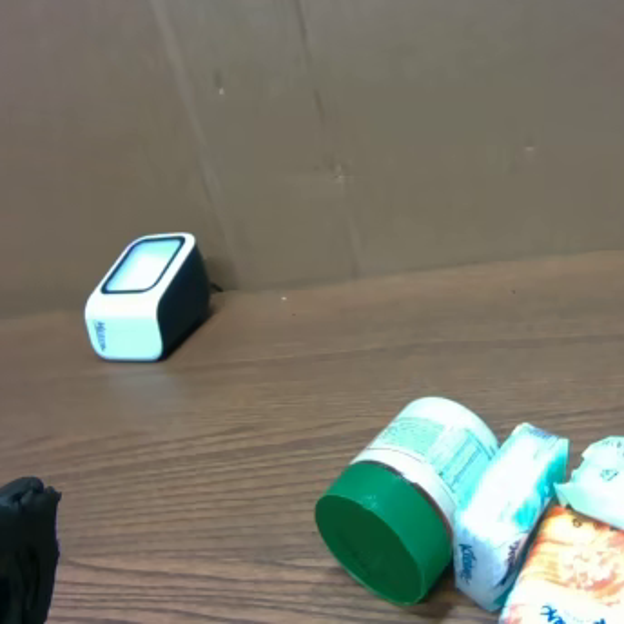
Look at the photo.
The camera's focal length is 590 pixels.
Compared with the jaws, the orange packet at (585, 579) is off to the right.
Along where the gripper points, the separation between its tips and the orange packet at (585, 579) is 10.5 cm.
